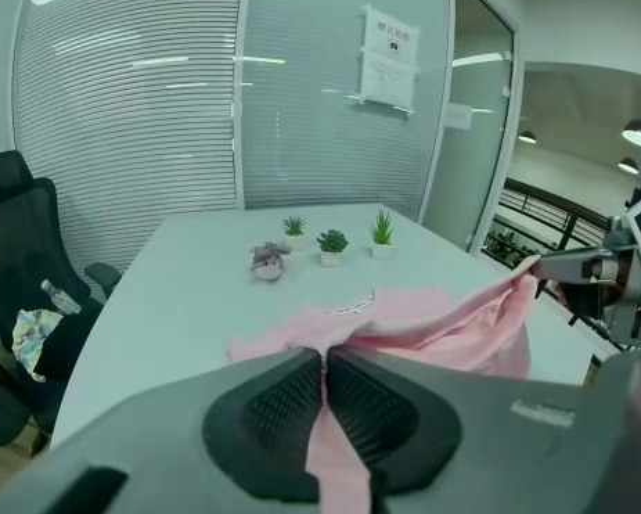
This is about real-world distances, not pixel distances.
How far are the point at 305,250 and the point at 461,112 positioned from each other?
173.7 centimetres

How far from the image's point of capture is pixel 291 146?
2.706 feet

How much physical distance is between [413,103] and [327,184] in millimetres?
657

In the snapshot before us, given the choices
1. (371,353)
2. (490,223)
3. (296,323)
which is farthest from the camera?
(490,223)

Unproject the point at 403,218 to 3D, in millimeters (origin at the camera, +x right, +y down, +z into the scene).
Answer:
(366, -168, 874)

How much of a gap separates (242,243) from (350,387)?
0.56 meters

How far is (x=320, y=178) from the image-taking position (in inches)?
37.21

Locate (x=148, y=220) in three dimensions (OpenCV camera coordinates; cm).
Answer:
(-74.3, -14.9, 74.2)

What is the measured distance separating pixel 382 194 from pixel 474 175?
1102 mm

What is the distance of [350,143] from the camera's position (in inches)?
35.78

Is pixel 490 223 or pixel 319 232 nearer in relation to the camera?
pixel 319 232

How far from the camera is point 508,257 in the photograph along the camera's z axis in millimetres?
1897

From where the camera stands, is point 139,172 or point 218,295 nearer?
point 218,295

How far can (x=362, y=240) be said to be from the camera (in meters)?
0.66

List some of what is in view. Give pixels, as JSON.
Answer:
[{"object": "shirt", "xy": [450, 327]}]

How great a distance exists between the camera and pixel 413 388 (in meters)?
0.06

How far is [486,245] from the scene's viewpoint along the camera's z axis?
6.659 ft

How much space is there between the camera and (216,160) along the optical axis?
0.74 meters
